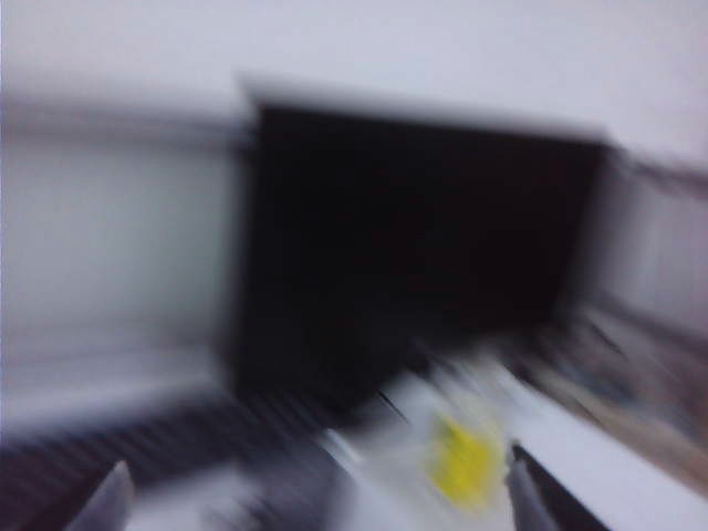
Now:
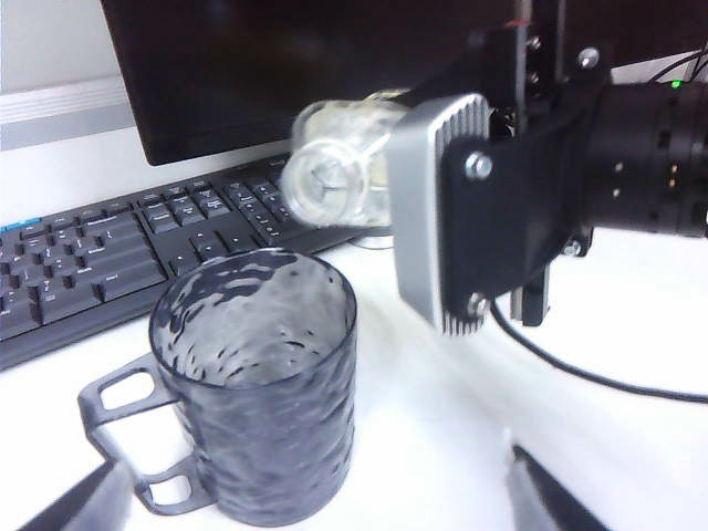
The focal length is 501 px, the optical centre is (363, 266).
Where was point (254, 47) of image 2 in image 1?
[286, 323]
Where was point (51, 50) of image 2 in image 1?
[159, 304]
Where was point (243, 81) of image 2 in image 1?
[276, 339]
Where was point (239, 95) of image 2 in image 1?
[272, 346]
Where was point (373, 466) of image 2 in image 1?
out of view
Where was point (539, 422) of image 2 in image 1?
out of view
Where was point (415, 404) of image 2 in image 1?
out of view
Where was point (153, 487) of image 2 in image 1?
out of view
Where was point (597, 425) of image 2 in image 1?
out of view
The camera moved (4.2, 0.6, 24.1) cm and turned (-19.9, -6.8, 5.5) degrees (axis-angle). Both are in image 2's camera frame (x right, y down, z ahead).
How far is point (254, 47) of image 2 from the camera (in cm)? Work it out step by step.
Same point in image 1: (286, 323)
Lens distortion: small
Corrected for the turn = (286, 323) rotated by (19.9, 6.8, -5.5) degrees = (343, 151)
Parallax in y = 151 - 47 = 104 px
Pixels from centre = 151 - 266 = -115 px
Depth = (focal length * move down - pixels from centre * move ahead) / parallax = (501 * 0.6 - (-115) * 24.1) / 104 = (300.6 - (-2771.5)) / 104 = 3072.1 / 104 = 29.5 cm
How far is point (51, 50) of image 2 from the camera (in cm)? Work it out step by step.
Same point in image 1: (159, 304)
Lens distortion: small
Corrected for the turn = (159, 304) rotated by (19.9, 6.8, -5.5) degrees = (217, 145)
Parallax in x = 217 - 51 = 166 px
Pixels from centre = 217 - 363 = -146 px
Depth = (focal length * move right - pixels from centre * move ahead) / parallax = (501 * 4.2 - (-146) * 24.1) / 166 = (2104.2 - (-3518.6)) / 166 = 5622.8 / 166 = 33.9 cm
